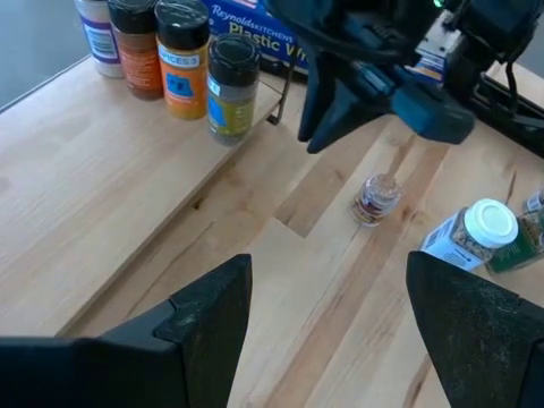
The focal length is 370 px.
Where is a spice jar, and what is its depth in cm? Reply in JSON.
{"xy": [479, 228], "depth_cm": 32.7}
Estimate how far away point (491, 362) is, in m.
0.068
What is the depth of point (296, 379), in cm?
33.3
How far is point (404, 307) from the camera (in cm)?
38.5
